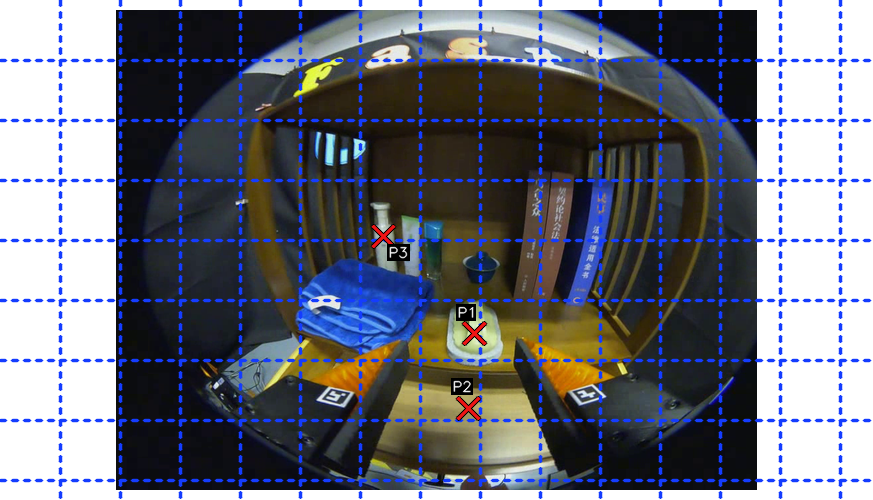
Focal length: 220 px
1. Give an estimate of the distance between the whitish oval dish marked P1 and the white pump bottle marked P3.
298mm
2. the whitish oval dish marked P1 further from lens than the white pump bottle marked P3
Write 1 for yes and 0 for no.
0
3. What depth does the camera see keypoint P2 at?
259mm
